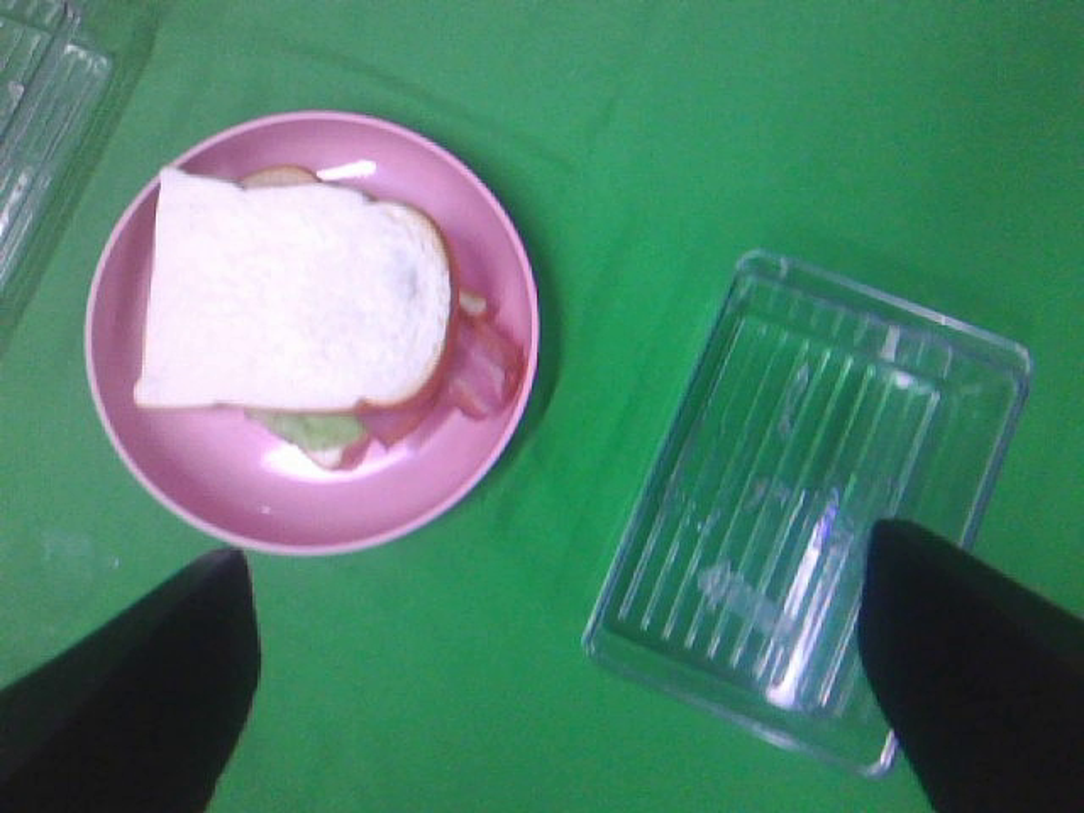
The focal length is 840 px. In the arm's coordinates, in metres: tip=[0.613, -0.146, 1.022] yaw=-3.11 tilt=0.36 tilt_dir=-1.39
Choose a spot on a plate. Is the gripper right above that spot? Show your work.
Plate: at (212, 466)
Where the gripper would land: (559, 436)
Gap right in the image ≈ -0.162 m
Gap up in the image ≈ -0.014 m
Image right, in the arm's axes = (cos(yaw), sin(yaw)) = (cos(-3.11), sin(-3.11)) = (-1.000, -0.032)
Image up, in the arm's axes = (-sin(yaw), cos(yaw)) = (0.032, -1.000)
Move = gap right × image right + gap up × image up = -0.162 × (-1.000, -0.032) + (-0.014) × (0.032, -1.000) = (0.162, 0.019) m
Target = tip + move = (0.613, -0.146) + (0.162, 0.019) = (0.775, -0.127) m
Distance to move = √(0.162² + 0.019²) = 0.163 m
Lined up (within 0.02 m)? 0.163 ≥ 0.02, so no
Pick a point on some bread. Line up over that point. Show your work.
Bread: at (302, 297)
Where the gripper would land: (559, 436)
Gap right in the image ≈ -0.108 m
Gap up in the image ≈ 0.061 m
Image right, in the arm's axes = (cos(yaw), sin(yaw)) = (cos(-3.11), sin(-3.11)) = (-1.000, -0.032)
Image up, in the arm's axes = (-sin(yaw), cos(yaw)) = (0.032, -1.000)
Move = gap right × image right + gap up × image up = -0.108 × (-1.000, -0.032) + 0.061 × (0.032, -1.000) = (0.110, -0.058) m
Target = tip + move = (0.613, -0.146) + (0.110, -0.058) = (0.723, -0.204) m
Distance to move = √(0.110² + (-0.058)²) = 0.124 m
Lined up before the move (within 0.02 m)? 0.124 ≥ 0.02, so no
